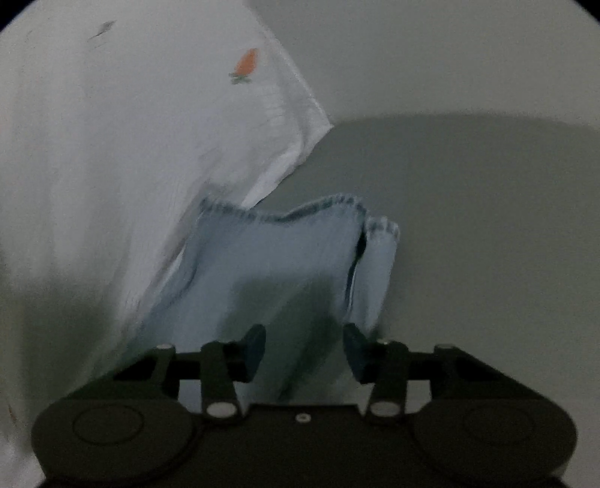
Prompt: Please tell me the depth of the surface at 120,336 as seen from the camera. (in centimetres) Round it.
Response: 39

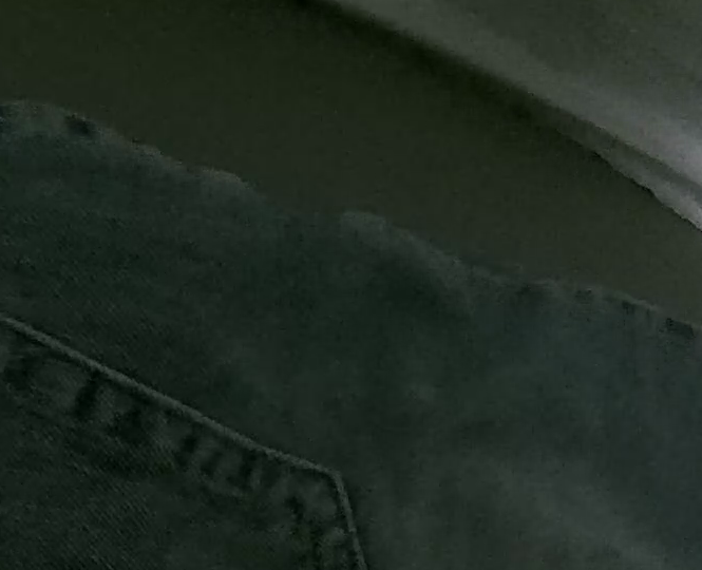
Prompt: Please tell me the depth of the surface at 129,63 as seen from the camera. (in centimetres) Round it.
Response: 27

